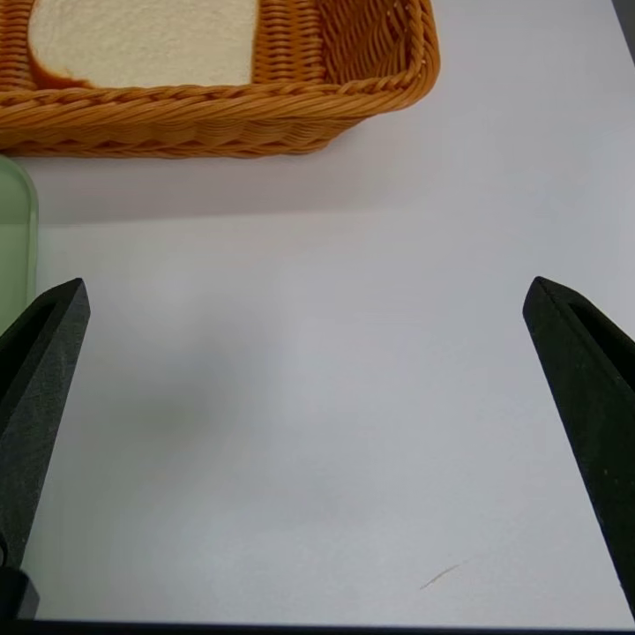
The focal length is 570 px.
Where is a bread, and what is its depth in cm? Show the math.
Pixel: (103, 42)
Edges: (28, 44), (253, 44)
Span in pixels = 253 − 28 = 225 px
Actual span ≈ 12.8 cm
Distance = focal length × actual span / span in pixels = 570 × 12.8 / 225 = 32.4 cm
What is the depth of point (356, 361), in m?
0.316
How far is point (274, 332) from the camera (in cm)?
31.8
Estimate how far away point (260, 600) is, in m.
0.273
